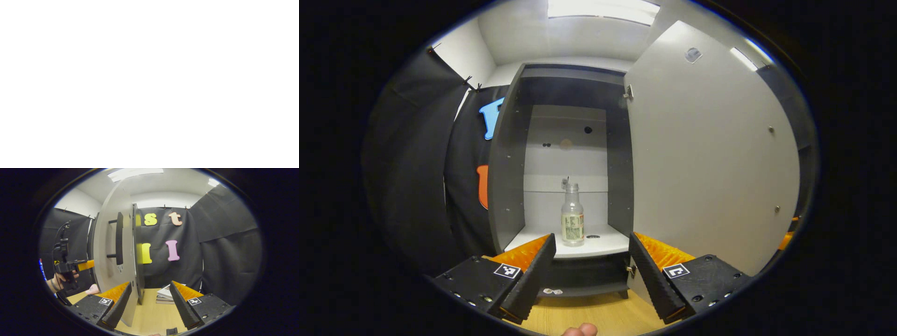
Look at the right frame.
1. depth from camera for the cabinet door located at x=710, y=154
Along the camera's viewing axis, the cabinet door located at x=710, y=154 is 0.158 m out.
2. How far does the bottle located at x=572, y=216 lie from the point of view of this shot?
Relative to the camera, the bottle located at x=572, y=216 sits at a depth of 0.361 m.
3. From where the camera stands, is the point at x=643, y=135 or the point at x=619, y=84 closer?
Between the point at x=619, y=84 and the point at x=643, y=135, the nearer to the camera turns out to be the point at x=643, y=135.
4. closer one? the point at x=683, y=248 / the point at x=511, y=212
Comparing the point at x=683, y=248 and the point at x=511, y=212, the smaller distance from the camera belongs to the point at x=683, y=248.
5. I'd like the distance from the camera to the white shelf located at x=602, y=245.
The white shelf located at x=602, y=245 sits 0.359 m from the camera.
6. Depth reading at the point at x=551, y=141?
From the look of it, the point at x=551, y=141 is 0.588 m from the camera.
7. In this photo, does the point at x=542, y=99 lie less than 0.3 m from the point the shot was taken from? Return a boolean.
false
